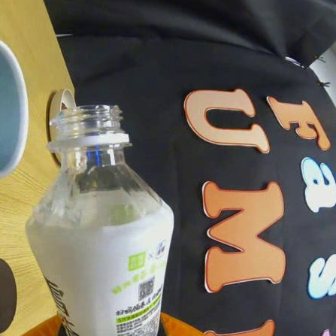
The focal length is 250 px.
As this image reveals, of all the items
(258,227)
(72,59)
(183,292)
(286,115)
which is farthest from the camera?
(286,115)

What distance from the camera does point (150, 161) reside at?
0.676 metres

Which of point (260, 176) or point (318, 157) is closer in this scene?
point (260, 176)

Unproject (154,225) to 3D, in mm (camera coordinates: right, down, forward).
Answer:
(-4, 21, 76)

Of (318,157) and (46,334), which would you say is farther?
(318,157)

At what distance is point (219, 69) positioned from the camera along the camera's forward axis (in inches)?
34.85

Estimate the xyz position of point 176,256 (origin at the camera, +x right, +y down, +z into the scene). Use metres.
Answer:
(0.030, 0.254, 0.589)

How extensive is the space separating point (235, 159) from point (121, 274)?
27.68 inches

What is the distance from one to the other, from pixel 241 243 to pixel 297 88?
87.3 cm

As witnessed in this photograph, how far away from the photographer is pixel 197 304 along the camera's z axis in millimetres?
556

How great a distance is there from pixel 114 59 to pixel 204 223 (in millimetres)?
695

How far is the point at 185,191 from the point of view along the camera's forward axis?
0.659 m

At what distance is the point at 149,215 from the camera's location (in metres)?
0.077

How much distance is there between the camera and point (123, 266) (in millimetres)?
70

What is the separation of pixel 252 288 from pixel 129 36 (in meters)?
1.077

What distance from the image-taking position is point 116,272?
0.069 meters

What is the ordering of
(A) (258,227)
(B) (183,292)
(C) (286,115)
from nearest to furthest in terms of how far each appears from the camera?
(B) (183,292) → (A) (258,227) → (C) (286,115)

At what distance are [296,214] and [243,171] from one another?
253 millimetres

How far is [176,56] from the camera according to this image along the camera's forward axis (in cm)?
85.8

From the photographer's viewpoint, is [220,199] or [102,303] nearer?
[102,303]

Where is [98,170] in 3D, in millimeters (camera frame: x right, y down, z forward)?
(-24, 1, 84)

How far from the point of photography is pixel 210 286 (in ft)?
1.890
